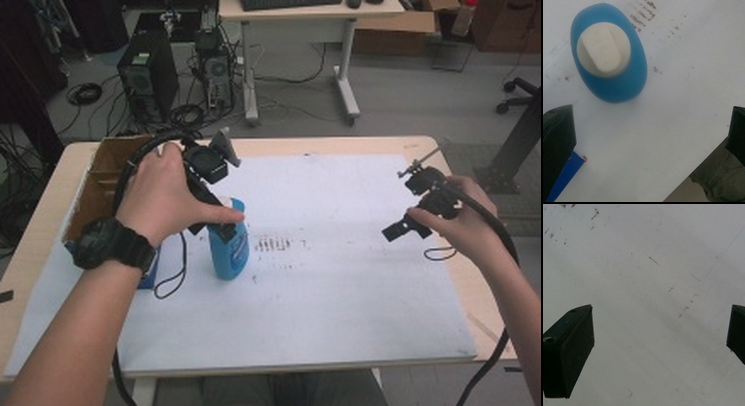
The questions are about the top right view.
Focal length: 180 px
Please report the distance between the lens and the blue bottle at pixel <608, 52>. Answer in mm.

99 millimeters

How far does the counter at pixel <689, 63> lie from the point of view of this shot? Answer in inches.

11.9 inches

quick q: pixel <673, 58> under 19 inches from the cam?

yes

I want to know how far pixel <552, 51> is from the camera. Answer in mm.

287 millimeters

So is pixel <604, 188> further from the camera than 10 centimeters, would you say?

yes

